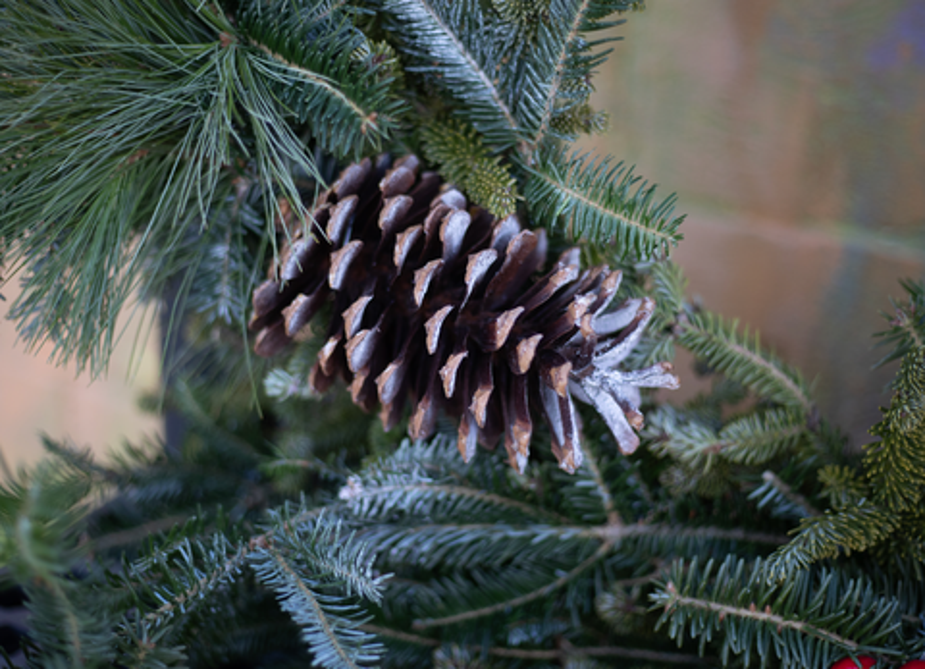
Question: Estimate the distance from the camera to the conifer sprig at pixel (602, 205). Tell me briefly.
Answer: Approximately 18.6 centimeters.

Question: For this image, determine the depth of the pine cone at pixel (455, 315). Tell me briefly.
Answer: Around 19.5 centimeters.

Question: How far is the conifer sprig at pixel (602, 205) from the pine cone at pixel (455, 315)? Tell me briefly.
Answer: Roughly 4.8 centimeters.

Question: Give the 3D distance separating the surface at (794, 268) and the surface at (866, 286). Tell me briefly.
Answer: The distance is about 2.5 centimeters.

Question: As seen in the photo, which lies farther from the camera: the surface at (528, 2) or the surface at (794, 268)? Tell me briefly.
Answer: The surface at (794, 268) sits farther back.

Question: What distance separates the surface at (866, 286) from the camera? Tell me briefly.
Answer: Roughly 26.5 centimeters from the viewpoint.

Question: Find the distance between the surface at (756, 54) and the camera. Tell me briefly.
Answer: 26.3 centimeters from the camera.

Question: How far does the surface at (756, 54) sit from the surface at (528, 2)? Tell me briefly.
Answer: Looks like 11.8 centimeters.

